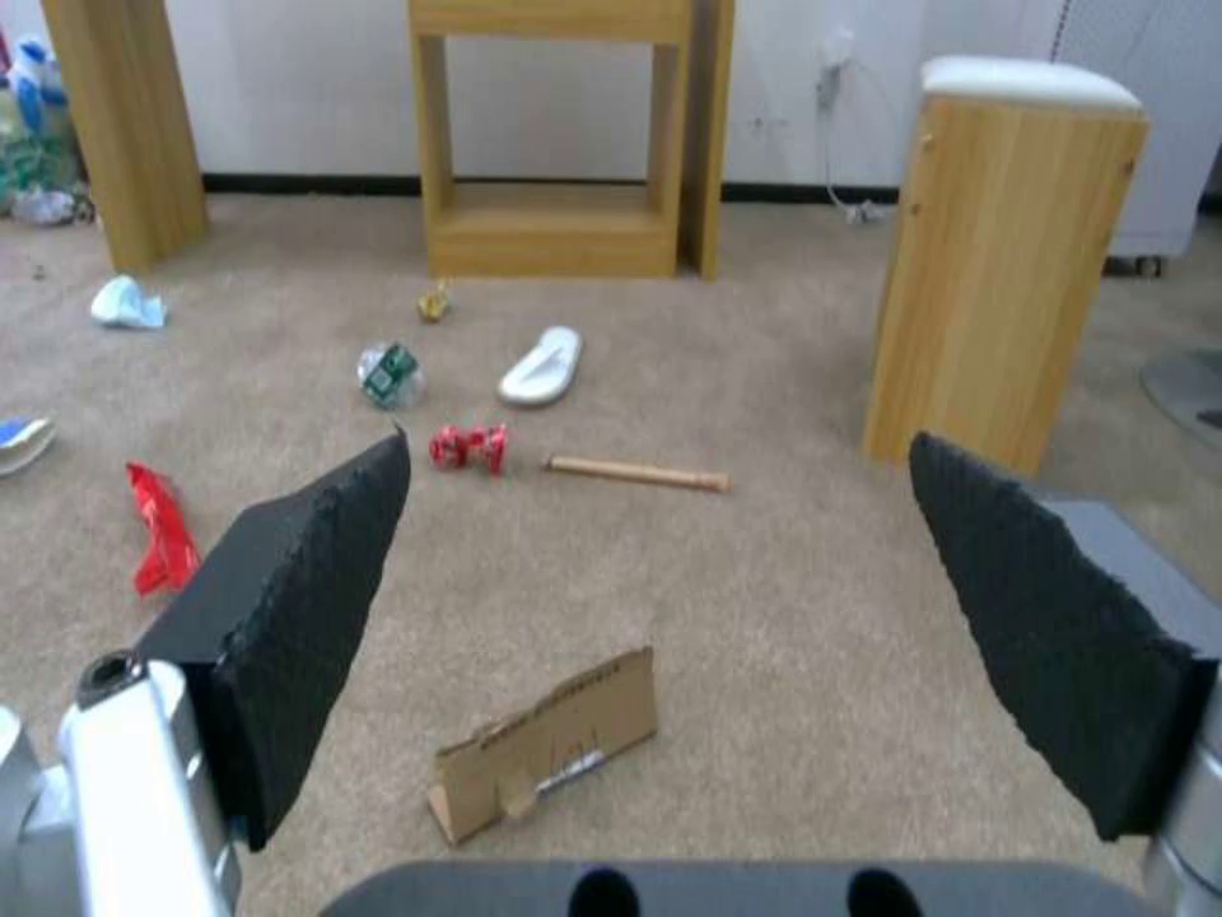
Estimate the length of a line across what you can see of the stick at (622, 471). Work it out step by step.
Actual span ≈ 26.3 cm
Edge pixels: (545, 462), (730, 484)
Apparent span = sqrt((730 - 545)^2 + (484 - 462)^2) = 186 px
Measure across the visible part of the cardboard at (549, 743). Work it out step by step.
Actual span ≈ 6.6 cm
Edge pixels: (530, 709), (569, 779)
Apparent span = sqrt((569 - 530)^2 + (779 - 709)^2) = 80 px
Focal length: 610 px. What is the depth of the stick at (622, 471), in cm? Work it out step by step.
Depth = focal length * actual span / apparent span = 610 * 26.3 / 186 = 86.3 cm
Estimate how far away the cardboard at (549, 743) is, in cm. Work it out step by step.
Depth = focal length * actual span / apparent span = 610 * 6.6 / 80 = 50.3 cm
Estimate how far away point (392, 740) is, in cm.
56.4
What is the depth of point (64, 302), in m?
1.25
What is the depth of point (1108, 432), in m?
1.02
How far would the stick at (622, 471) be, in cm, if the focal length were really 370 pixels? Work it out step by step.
Depth = focal length * actual span / apparent span = 370 * 26.3 / 186 = 52.3 cm
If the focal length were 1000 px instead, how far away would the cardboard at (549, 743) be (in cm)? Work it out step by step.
Depth = focal length * actual span / apparent span = 1000 * 6.6 / 80 = 82.5 cm
